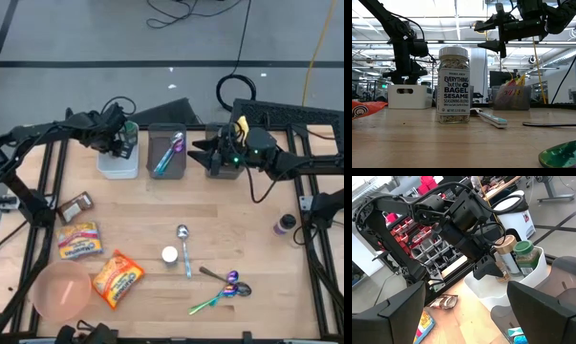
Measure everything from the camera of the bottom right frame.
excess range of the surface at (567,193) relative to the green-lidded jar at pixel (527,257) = 227.9 cm.
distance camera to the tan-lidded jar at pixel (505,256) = 42.2 cm.
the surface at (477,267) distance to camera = 34.5 cm.
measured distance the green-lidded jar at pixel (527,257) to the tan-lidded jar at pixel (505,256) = 6.6 cm.
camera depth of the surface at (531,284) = 37.0 cm.
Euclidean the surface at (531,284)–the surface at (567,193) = 298.8 cm.
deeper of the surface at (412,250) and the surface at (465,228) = The surface at (412,250).
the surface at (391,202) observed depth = 36.9 cm.
